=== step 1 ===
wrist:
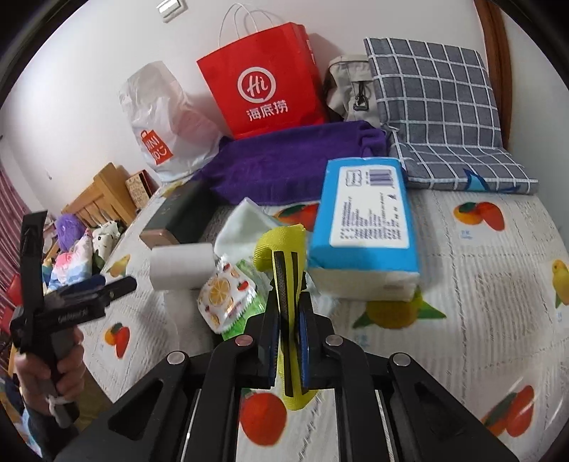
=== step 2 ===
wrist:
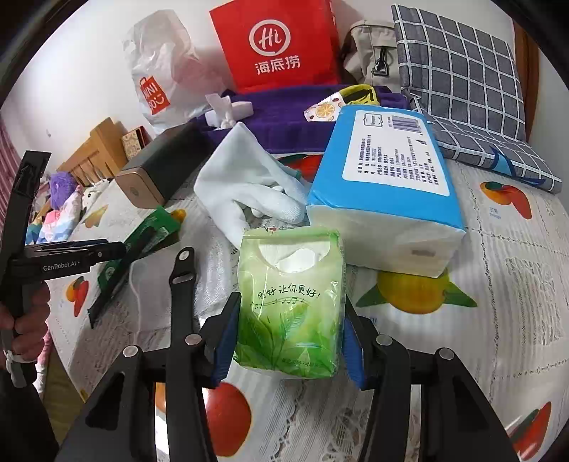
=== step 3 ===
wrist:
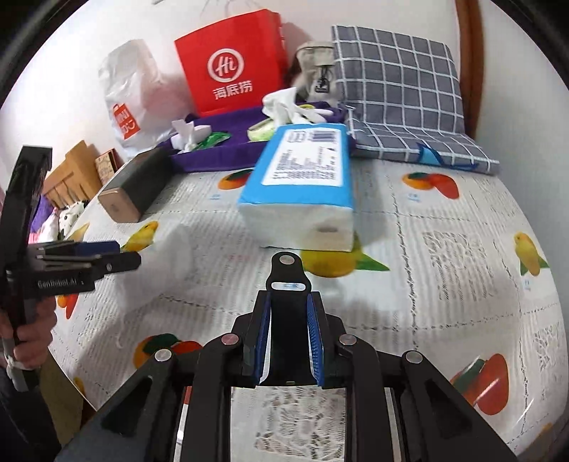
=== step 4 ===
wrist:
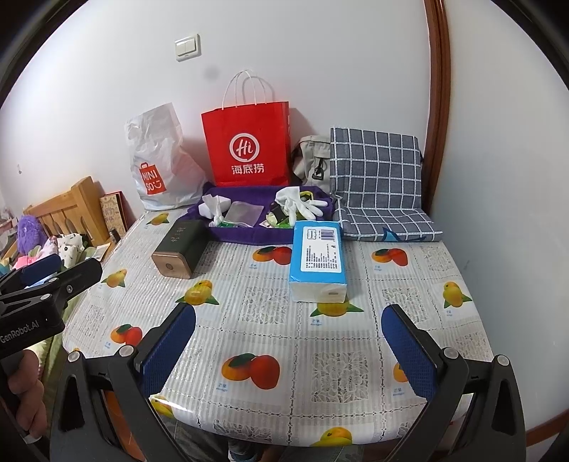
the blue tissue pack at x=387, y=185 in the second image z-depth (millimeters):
107
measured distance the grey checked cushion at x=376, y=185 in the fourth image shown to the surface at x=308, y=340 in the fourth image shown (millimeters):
428
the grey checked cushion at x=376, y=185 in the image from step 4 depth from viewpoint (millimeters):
536
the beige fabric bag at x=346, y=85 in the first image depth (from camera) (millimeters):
349
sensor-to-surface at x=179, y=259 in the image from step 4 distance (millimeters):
374
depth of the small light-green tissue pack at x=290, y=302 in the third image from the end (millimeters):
97
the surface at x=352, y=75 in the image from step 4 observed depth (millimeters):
502
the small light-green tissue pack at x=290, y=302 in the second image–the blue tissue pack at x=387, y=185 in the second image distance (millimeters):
79
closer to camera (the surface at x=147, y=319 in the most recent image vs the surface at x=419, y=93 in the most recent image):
surface at x=147, y=319 in the most recent image
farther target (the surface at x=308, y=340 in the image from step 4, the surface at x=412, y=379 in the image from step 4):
surface at x=308, y=340 in the image from step 4
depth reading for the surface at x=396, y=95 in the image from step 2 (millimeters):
238
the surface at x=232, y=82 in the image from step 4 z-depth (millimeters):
533
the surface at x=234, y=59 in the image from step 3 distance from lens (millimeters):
336
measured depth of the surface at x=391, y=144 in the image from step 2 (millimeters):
130
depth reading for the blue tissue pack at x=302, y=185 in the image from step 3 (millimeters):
165
